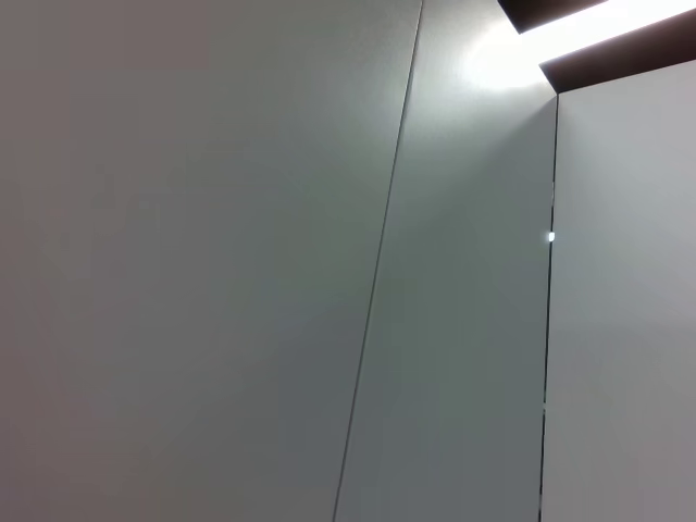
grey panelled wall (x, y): (x=327, y=262)
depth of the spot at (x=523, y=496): 856mm
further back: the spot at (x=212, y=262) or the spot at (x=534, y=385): the spot at (x=534, y=385)
